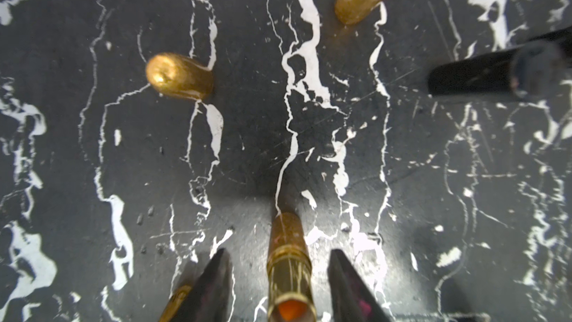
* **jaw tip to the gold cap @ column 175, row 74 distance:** 82 millimeters
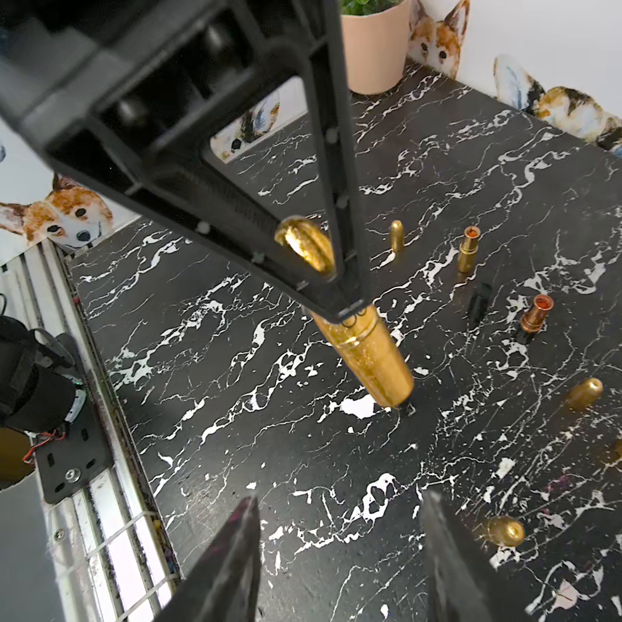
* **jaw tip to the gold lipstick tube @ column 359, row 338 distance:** 46 millimeters
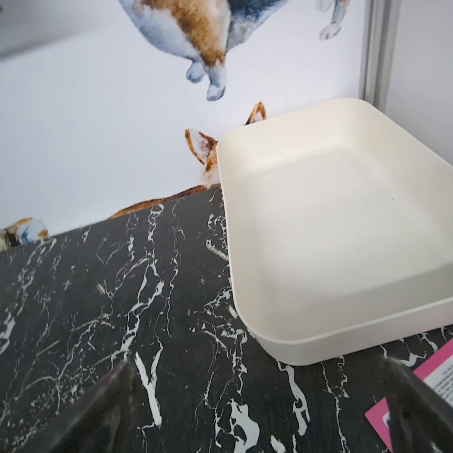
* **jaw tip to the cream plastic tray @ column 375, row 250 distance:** 258 millimeters
